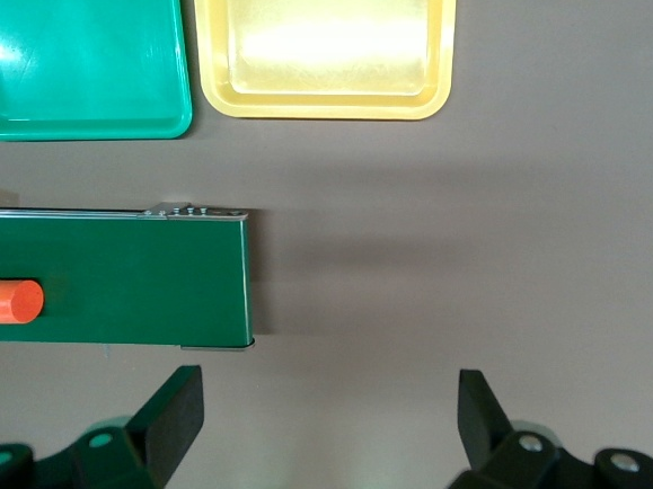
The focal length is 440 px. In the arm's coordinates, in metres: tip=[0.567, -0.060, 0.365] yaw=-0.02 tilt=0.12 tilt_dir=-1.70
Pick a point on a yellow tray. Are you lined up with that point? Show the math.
Yellow tray: pixel (340, 33)
Spot straight below the gripper: (355, 198)
Gap right in the image ≈ -0.015 m
Gap up in the image ≈ 0.184 m
Image right, in the arm's axes = (cos(yaw), sin(yaw)) = (cos(-0.02), sin(-0.02)) = (1.000, -0.020)
Image up, in the arm's axes = (-sin(yaw), cos(yaw)) = (0.020, 1.000)
Move = gap right · image right + gap up · image up = -0.015 · (1.000, -0.020) + 0.184 · (0.020, 1.000) = (-0.011, 0.184) m
Target = tip + move = (0.567, -0.060) + (-0.011, 0.184) = (0.556, 0.124) m
Distance to move = √((-0.011)² + 0.184²) = 0.184 m
Lined up (within 0.02 m)? 0.184 ≥ 0.02, so no
